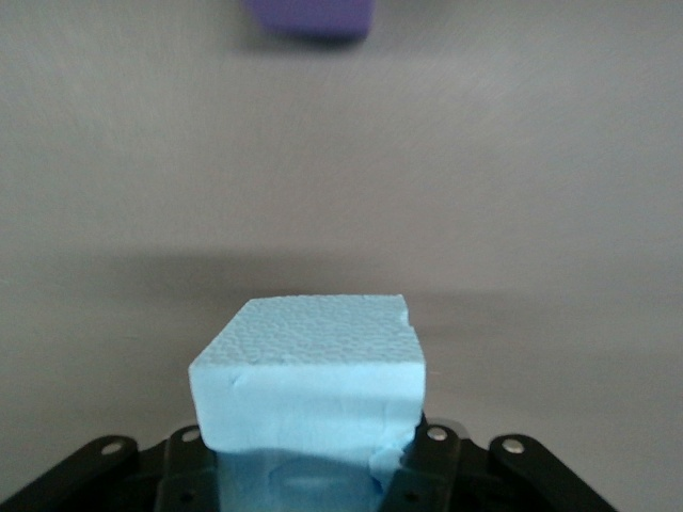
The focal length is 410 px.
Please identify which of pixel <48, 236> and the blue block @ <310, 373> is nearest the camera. The blue block @ <310, 373>, it seems.
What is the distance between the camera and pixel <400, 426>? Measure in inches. Looks like 4.3 in.
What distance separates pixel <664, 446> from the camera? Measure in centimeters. It's about 27.3 cm away.
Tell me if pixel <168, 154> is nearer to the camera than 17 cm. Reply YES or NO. NO
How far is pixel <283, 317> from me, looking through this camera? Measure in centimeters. I'd estimate 14.6 cm.
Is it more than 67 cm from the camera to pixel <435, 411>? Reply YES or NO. NO
